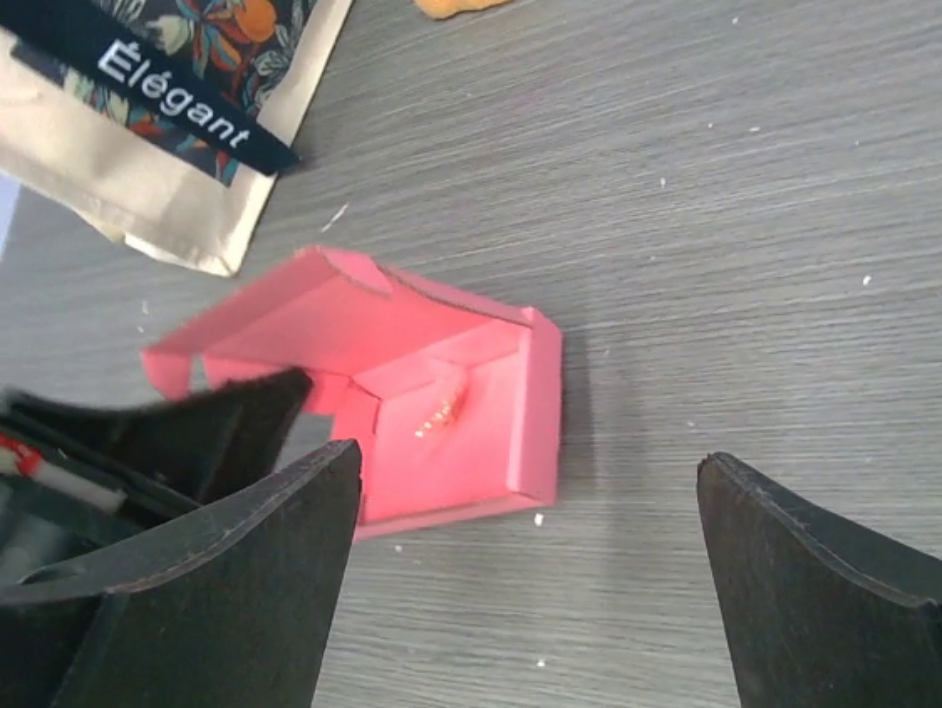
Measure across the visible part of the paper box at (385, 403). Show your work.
Real size ≈ 16.2 cm
Edge pixels: (168, 335), (556, 457)
Size in pixels = √((556 - 168)² + (457 - 335)²) = 407 px
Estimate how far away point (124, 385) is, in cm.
47.4
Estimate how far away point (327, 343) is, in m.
0.282
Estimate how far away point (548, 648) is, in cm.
28.5
